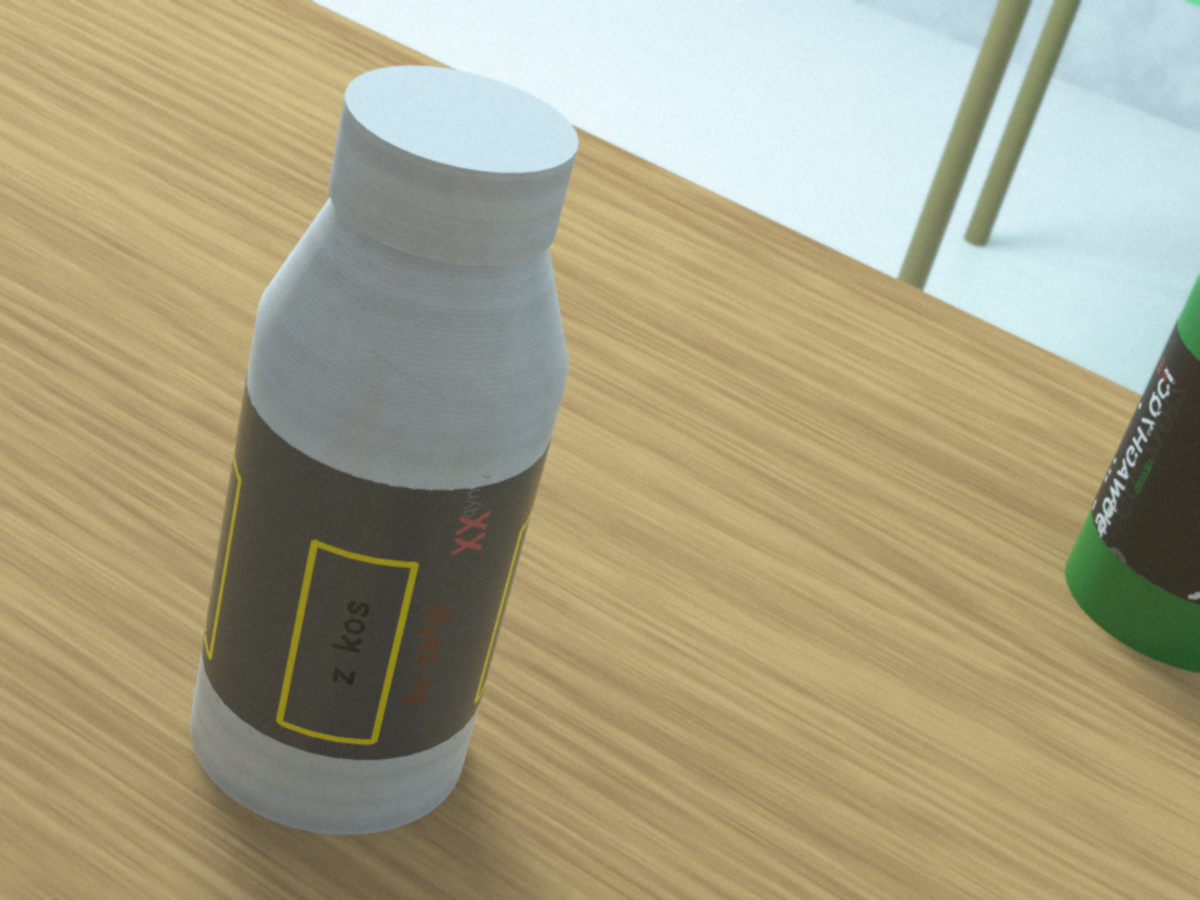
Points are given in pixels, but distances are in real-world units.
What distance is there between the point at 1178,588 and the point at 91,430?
20.5 cm

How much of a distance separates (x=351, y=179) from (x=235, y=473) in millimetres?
49

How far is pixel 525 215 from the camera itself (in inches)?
9.33

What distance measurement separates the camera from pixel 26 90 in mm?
458

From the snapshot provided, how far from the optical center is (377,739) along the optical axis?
0.271 metres

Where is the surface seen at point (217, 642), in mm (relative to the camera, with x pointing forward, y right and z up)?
(274, -55, -28)

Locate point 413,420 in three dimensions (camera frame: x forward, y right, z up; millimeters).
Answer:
(242, -24, 4)

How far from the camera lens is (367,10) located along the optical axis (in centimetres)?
231.9

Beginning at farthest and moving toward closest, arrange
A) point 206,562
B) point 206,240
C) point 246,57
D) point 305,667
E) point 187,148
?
point 246,57 > point 187,148 > point 206,240 > point 206,562 > point 305,667

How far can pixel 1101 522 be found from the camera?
374 mm

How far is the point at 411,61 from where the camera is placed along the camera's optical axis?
1.738 ft

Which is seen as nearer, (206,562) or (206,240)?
(206,562)

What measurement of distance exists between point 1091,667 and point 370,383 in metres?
0.180

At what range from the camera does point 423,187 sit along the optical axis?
0.231m

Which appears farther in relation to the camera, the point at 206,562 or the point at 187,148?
the point at 187,148

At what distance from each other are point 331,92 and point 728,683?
0.233 meters

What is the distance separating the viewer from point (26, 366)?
0.362 m

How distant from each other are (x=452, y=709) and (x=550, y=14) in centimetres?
226.2

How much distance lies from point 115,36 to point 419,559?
0.290 m

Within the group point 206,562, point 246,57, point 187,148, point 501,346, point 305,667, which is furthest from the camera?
point 246,57

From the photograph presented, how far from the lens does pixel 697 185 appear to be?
0.506 m

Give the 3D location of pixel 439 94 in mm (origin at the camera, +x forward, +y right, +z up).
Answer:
(246, -21, 46)

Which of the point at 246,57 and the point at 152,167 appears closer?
the point at 152,167
